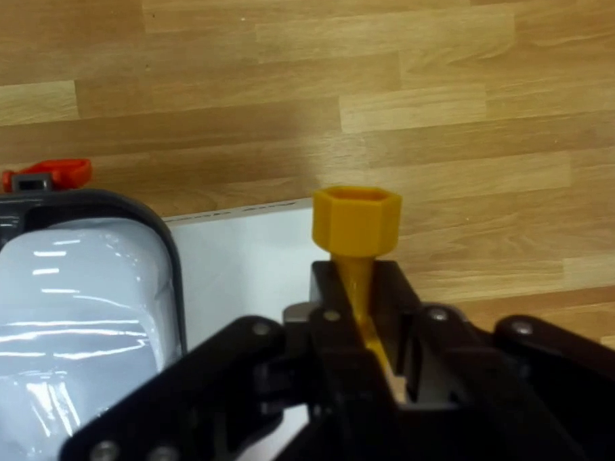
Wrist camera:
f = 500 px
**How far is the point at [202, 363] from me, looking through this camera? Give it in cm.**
10.5 centimetres

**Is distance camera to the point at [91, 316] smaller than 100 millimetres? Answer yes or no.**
No

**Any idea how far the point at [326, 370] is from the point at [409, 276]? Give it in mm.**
282 millimetres

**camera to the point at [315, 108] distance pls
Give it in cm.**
35.3 centimetres

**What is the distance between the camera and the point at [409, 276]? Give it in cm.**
37.1 centimetres

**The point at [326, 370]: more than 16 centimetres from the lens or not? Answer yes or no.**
No

